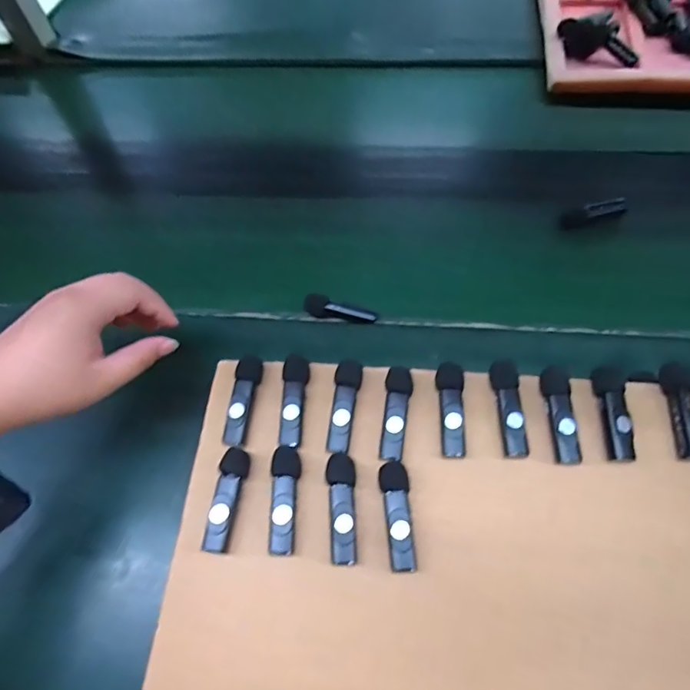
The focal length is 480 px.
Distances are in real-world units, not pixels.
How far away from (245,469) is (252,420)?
0.118ft

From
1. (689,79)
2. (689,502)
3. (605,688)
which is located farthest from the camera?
(689,79)

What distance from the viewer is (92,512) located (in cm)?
39.0

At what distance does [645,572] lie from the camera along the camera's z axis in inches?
11.22

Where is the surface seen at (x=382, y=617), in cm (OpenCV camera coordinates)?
(2.2, 16.1, 28.6)

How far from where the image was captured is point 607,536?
29.3cm

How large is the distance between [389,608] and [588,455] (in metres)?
0.157

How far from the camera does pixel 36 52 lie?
65.4cm

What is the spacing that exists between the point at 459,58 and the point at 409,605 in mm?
674

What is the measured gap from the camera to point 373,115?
825 mm

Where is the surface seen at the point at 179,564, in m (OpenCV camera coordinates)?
(-0.102, 0.135, 0.297)

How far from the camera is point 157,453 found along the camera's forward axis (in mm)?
422

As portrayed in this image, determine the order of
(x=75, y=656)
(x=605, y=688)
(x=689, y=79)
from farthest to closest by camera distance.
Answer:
(x=689, y=79) → (x=75, y=656) → (x=605, y=688)

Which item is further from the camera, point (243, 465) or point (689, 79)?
point (689, 79)

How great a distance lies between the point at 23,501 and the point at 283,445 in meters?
0.176

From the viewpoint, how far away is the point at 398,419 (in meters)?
0.319

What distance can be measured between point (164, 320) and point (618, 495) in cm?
32.8

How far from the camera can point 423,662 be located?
27.7 cm

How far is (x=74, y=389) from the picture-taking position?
0.986 ft

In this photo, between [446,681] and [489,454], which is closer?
[446,681]

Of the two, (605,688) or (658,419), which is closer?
(605,688)

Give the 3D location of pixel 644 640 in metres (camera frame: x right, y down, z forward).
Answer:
(0.168, 0.166, 0.271)

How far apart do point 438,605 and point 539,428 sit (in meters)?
0.128
